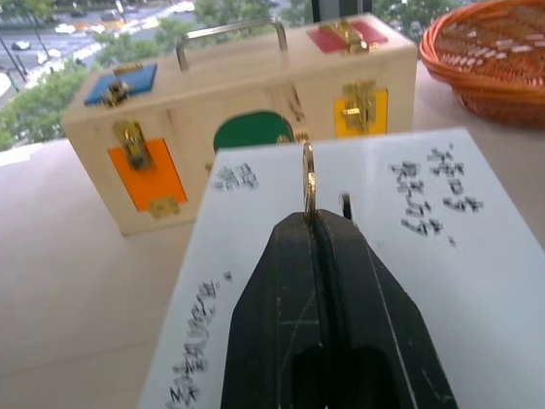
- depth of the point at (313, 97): 30.2 centimeters
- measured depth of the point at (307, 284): 6.6 centimeters
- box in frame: yep
